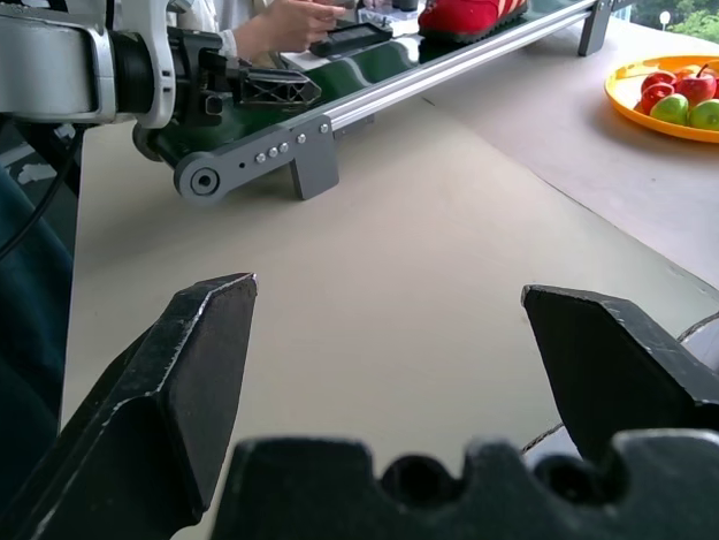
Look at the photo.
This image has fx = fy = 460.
From where this photo was taken, how far away is the point at 148,73?
A) 0.28 m
B) 0.16 m
Answer:
A)
Which one is deeper in the image, the point at 460,199 or the point at 22,83?
A) the point at 460,199
B) the point at 22,83
Answer:
A)
The point at 418,219 is how far from the camera?
A) 0.78 m
B) 0.17 m
C) 0.37 m
Answer:
C)
